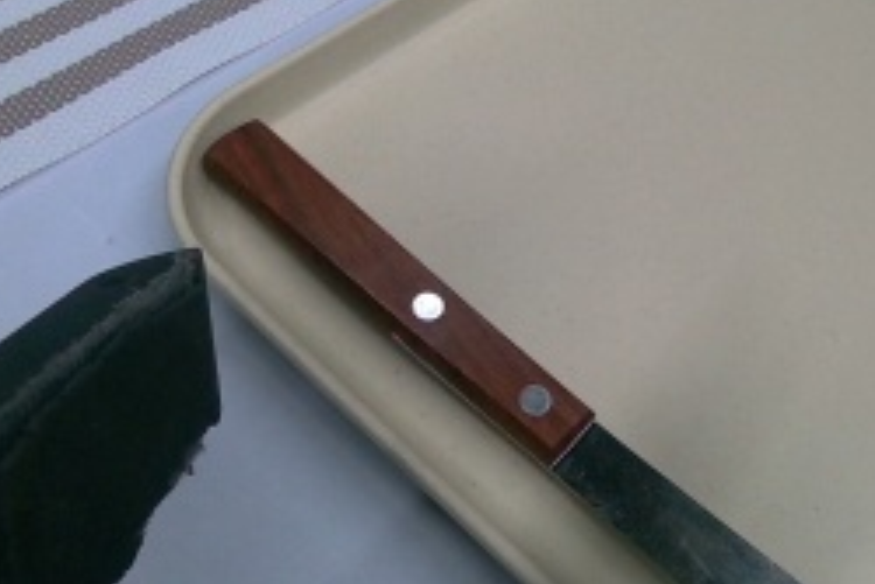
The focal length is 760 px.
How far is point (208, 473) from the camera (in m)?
0.136
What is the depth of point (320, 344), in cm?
15.1
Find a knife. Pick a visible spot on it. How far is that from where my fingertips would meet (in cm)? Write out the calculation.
Where the fingertips would meet: at (582, 278), depth ≈ 11.4 cm
Knife: at (407, 295), depth ≈ 15.0 cm
Forward = object depth - fingertip depth = 15.0 - 11.4 = 3.6 cm
Right of the fingertips ≈ -3.1 cm
Down from the fingertips ≈ 0.6 cm
Total distance = √(forward² + right² + down²) = √(3.6² + (-3.1)² + 0.6²) = 4.8 cm
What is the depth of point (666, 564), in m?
0.130
